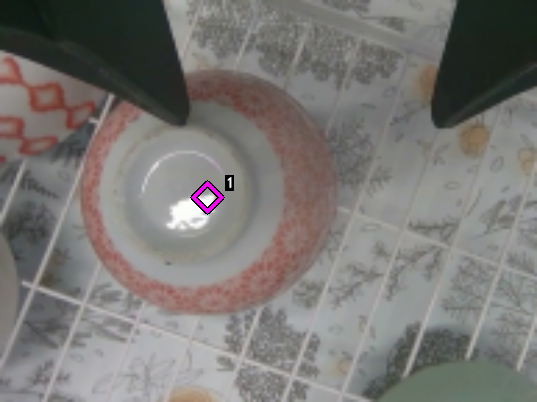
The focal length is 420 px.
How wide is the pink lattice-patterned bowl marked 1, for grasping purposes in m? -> About 0.095 m across.
